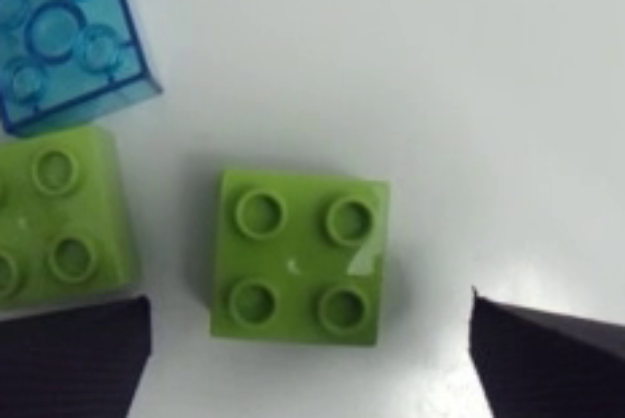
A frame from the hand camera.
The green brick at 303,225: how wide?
30 mm
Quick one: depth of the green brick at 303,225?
111 mm
